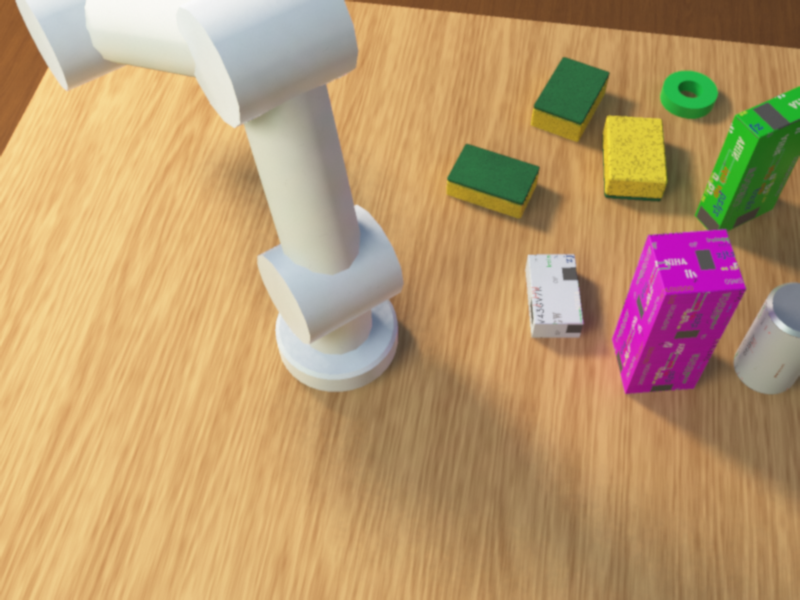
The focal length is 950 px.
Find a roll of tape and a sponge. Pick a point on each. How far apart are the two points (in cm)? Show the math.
Roll of tape: pixel (684, 103), depth ≈ 122.0 cm
Sponge: pixel (634, 158), depth ≈ 114.5 cm
Gap in the image plane ≈ 11.7 cm
Depth gap = 122.0 - 114.5 = 7.5 cm
Distance = √(gap in the image plane² + depth gap²) = √(11.7² + 7.5²) = 13.9 cm
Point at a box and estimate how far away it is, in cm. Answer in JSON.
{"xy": [753, 163], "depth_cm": 102.1}
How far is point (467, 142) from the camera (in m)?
1.212
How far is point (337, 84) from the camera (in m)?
1.272
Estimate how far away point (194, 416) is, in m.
1.000
